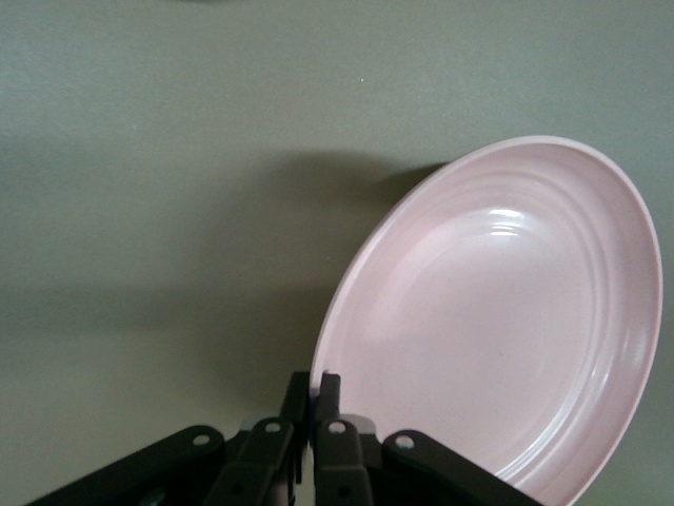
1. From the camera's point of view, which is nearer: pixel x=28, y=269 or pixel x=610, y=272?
Pixel x=610, y=272
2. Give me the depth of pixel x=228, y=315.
Around 28.2 cm
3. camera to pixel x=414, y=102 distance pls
Around 26.9 cm
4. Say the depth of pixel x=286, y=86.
Around 25.0 cm
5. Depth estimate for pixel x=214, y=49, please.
Around 23.6 cm
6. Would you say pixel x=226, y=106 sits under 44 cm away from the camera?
Yes
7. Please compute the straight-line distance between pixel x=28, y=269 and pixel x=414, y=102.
Around 26.4 cm
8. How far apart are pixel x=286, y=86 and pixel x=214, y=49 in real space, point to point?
Around 4.6 cm
